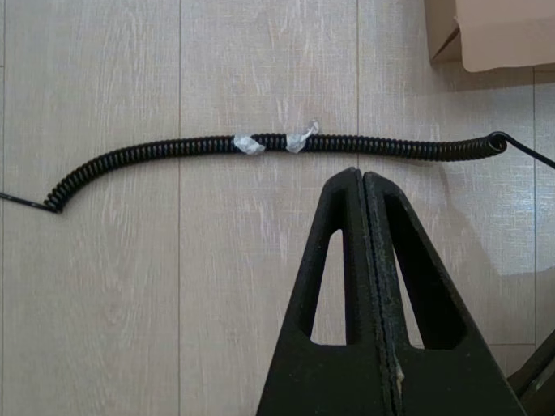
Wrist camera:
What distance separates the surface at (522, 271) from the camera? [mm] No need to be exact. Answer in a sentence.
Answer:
The estimated depth of the surface at (522, 271) from the camera is 574 millimeters.
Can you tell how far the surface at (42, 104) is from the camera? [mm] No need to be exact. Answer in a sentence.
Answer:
The surface at (42, 104) has a depth from the camera of 614 millimeters.
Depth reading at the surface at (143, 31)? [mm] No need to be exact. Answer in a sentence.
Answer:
The surface at (143, 31) lies at roughly 607 millimeters from the camera.
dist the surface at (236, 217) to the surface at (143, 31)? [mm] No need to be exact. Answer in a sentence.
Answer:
From the surface at (236, 217) to the surface at (143, 31) it is 238 millimeters.
